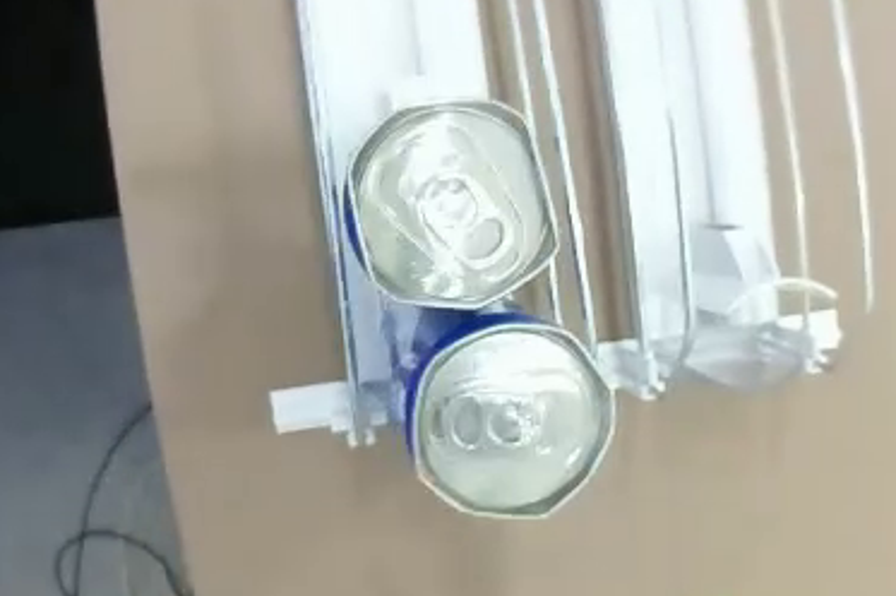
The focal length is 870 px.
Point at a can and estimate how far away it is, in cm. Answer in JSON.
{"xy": [448, 200], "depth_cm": 19.7}
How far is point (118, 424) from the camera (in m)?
1.264
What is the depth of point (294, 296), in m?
0.338
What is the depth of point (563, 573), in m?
0.373
